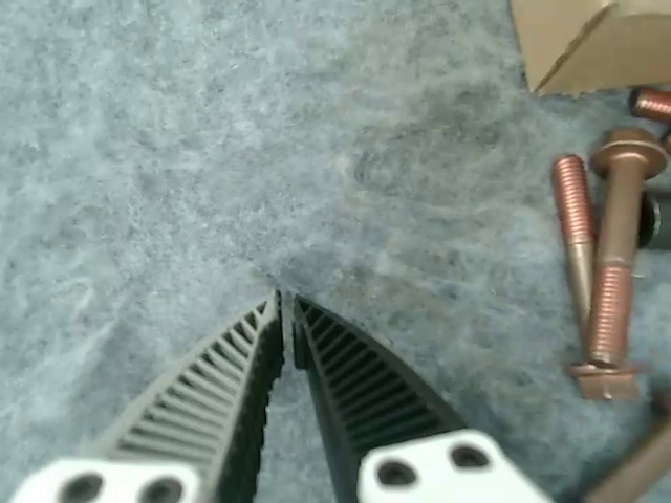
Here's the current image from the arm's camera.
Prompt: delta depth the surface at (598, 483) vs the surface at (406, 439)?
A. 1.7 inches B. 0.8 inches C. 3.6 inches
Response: A. 1.7 inches

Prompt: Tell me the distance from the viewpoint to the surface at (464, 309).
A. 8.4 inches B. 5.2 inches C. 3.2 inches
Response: B. 5.2 inches

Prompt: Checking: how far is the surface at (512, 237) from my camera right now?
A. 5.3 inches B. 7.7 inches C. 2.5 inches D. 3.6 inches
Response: A. 5.3 inches

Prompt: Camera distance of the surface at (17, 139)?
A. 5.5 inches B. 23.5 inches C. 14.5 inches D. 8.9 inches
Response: A. 5.5 inches

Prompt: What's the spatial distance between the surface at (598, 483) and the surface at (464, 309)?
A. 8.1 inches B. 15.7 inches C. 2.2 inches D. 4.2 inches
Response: C. 2.2 inches

